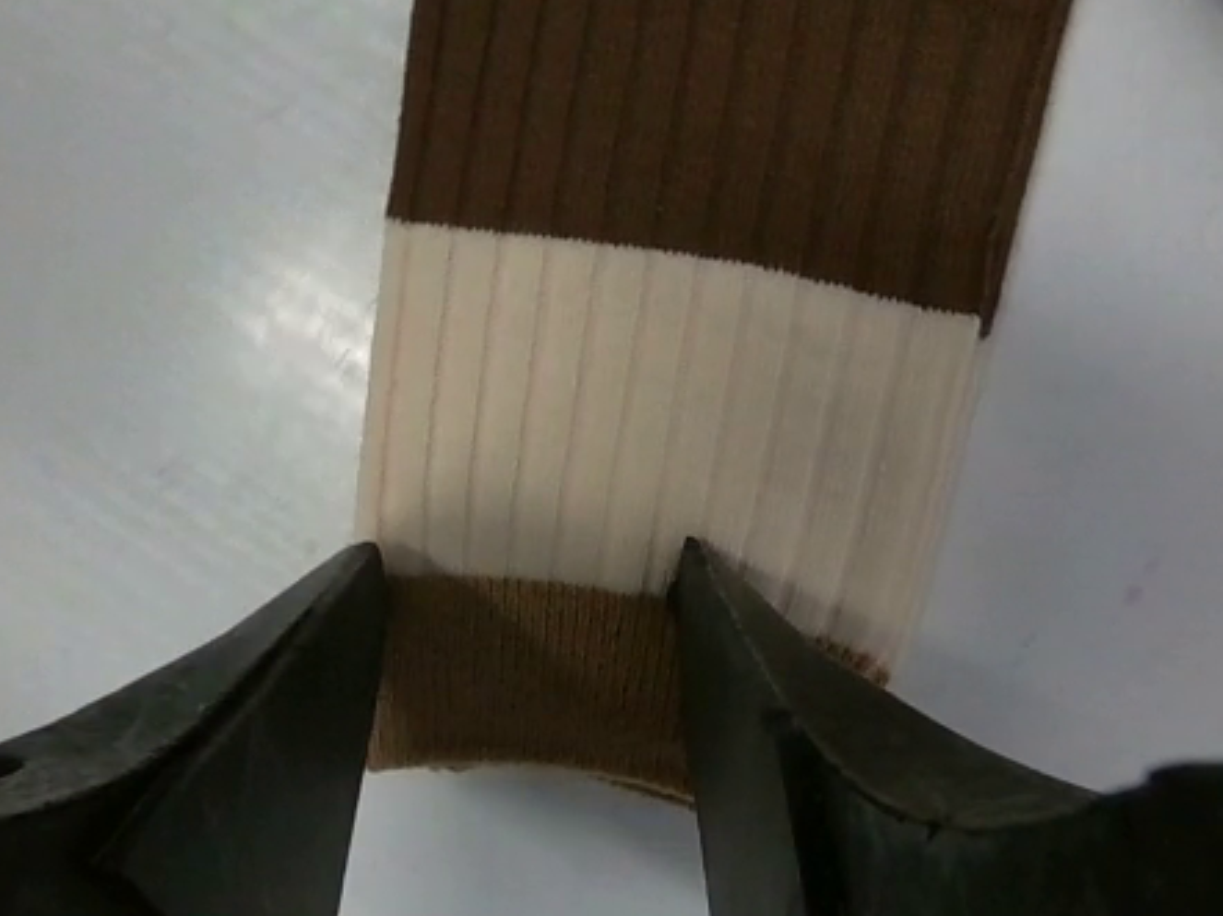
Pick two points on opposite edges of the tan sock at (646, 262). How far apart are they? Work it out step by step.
True size: about 7.6 cm
Opposite edges: (389, 231), (994, 304)
Apparent size = sqrt((994 - 389)^2 + (304 - 231)^2) = 609 px
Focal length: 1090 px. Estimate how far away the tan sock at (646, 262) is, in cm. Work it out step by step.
Depth = focal length * true size / apparent size = 1090 * 7.6 / 609 = 13.6 cm
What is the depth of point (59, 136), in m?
0.15
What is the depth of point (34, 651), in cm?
16.9
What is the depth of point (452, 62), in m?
0.13
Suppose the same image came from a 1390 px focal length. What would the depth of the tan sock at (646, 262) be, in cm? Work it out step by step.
Depth = focal length * true size / apparent size = 1390 * 7.6 / 609 = 17.3 cm
